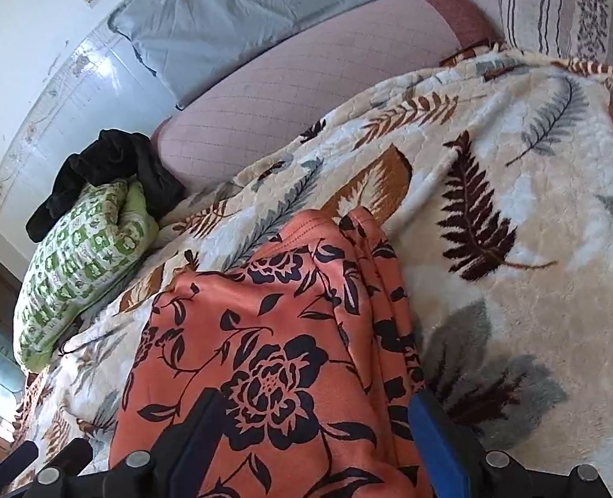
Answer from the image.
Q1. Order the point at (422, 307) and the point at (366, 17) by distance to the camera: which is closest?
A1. The point at (422, 307)

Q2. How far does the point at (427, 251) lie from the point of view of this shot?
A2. 10.0 inches

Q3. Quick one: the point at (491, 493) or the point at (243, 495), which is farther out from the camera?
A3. The point at (243, 495)

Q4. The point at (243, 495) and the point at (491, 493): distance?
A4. 4.9 inches

